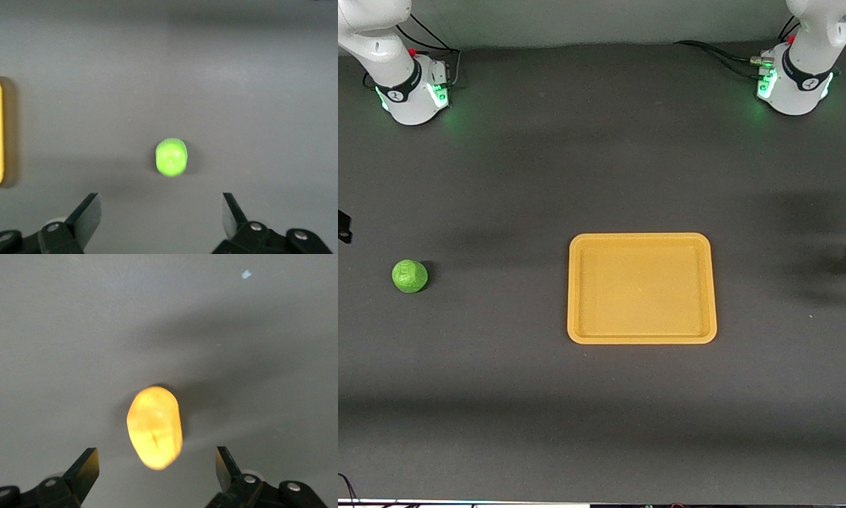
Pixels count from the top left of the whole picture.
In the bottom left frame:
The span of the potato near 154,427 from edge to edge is 6 centimetres.
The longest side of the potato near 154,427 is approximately 9 centimetres.
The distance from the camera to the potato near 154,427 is 21 centimetres.
